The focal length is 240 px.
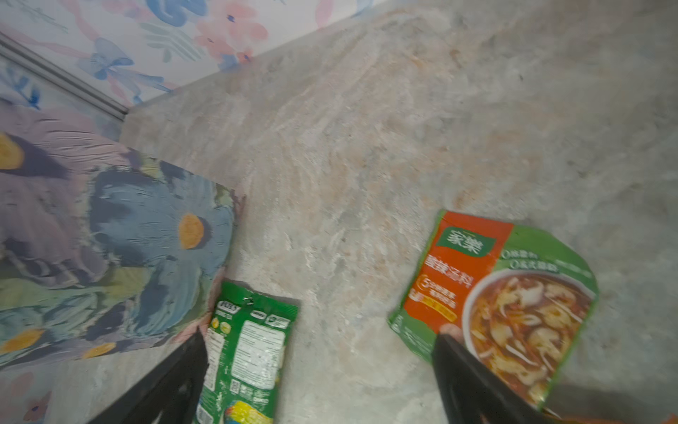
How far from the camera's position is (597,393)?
0.19 metres

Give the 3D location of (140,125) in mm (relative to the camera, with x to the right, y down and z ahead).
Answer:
(-432, -195, 570)

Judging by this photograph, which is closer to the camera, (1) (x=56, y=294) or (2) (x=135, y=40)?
(1) (x=56, y=294)

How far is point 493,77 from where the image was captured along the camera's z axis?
0.27 meters

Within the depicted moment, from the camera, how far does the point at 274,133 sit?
1.280ft

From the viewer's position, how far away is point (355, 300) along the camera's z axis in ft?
0.90

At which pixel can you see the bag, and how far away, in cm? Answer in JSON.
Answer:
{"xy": [109, 238], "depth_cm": 17.7}

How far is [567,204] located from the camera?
22.1 centimetres

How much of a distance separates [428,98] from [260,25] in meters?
0.33

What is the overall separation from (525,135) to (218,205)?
36.0cm

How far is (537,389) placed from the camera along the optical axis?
0.580 feet

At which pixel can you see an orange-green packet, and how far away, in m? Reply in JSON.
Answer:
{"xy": [502, 300], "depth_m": 0.205}

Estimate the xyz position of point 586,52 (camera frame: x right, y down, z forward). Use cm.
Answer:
(27.0, -15.3, 24.3)

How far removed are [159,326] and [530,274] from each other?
354mm

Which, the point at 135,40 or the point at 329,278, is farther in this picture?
the point at 135,40

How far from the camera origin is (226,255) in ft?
1.13

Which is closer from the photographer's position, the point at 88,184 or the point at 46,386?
the point at 88,184

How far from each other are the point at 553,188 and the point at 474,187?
64mm

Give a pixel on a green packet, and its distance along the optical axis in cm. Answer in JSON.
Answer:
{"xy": [249, 349], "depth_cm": 28.1}

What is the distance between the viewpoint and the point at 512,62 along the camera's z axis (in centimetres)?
26.9
